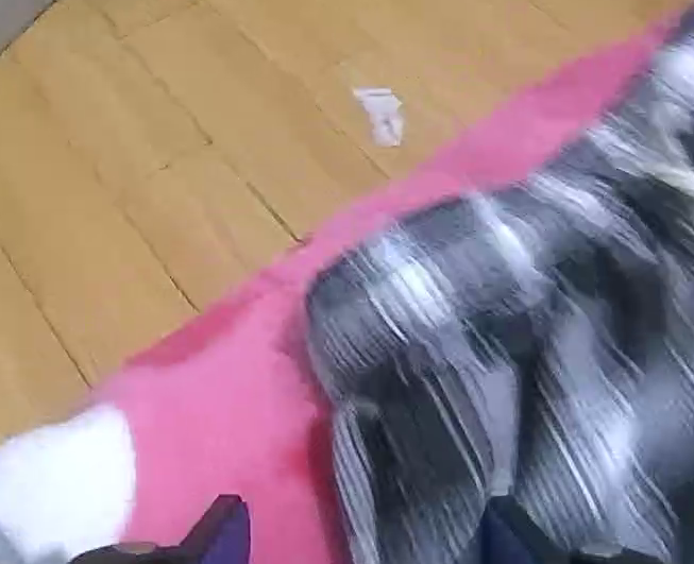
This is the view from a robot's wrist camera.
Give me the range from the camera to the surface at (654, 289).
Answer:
about 0.200 meters
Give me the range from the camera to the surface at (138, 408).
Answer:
about 0.207 meters
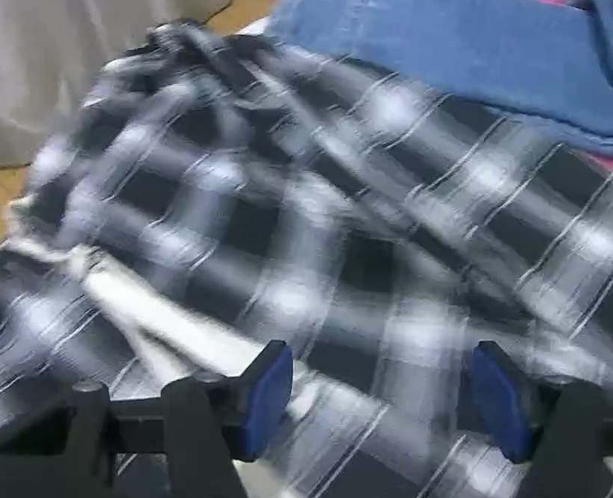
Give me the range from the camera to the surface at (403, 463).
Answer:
about 0.203 meters
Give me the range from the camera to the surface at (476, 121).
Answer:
about 0.278 meters
